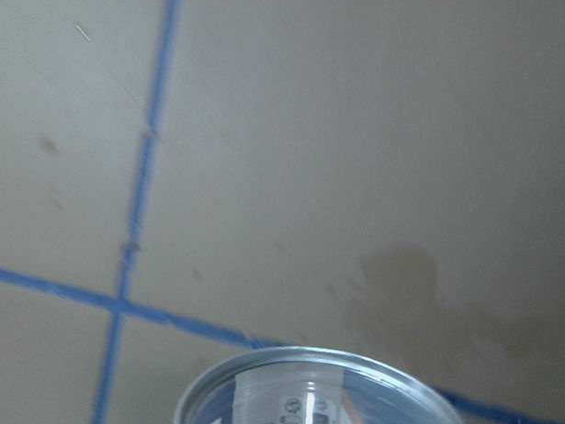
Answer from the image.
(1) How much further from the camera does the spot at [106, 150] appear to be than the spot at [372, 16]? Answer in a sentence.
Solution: The gap is 0.045 m.
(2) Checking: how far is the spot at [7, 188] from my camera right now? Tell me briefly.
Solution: Somewhere near 0.354 m.
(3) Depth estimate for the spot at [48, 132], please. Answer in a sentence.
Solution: It's 0.348 m away.
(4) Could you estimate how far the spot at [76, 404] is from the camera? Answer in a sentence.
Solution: Its depth is about 0.319 m.
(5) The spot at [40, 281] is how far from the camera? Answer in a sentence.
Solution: I'd estimate 0.337 m.
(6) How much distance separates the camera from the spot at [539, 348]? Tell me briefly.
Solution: 0.245 m or so.
